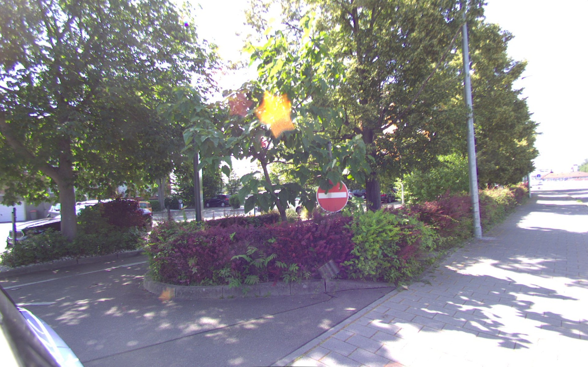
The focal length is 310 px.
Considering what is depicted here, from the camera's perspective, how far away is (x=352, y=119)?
7.83 metres

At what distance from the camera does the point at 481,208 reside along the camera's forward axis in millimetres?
7380

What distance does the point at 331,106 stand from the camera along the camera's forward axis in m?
5.92

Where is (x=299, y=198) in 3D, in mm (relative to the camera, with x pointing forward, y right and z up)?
(6013, 204, -302)

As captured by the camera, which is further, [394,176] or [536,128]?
[536,128]

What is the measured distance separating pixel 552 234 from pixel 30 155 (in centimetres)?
1380

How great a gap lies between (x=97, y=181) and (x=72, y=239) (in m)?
2.68

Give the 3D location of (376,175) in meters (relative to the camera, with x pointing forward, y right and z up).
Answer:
(8.00, 2.27, 0.17)

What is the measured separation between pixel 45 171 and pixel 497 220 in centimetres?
1388

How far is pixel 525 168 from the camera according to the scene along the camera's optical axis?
24.2 meters

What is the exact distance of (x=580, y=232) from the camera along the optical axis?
738cm

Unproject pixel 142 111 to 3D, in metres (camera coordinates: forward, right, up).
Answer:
(8.80, -4.23, 1.99)

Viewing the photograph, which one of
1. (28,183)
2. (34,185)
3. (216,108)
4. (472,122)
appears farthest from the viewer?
(28,183)

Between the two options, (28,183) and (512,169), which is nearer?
(28,183)

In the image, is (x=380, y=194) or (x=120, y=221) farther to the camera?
(x=120, y=221)

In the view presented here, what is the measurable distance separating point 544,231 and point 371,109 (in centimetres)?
522

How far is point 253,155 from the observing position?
6537mm

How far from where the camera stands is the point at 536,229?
8.04 meters

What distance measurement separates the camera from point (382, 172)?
26.7 feet

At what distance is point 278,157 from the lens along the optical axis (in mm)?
6651

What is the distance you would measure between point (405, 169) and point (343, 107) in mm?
3234

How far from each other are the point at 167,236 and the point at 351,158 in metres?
12.2

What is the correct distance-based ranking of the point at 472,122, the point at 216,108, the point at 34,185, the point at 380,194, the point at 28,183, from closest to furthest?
the point at 216,108
the point at 472,122
the point at 380,194
the point at 34,185
the point at 28,183
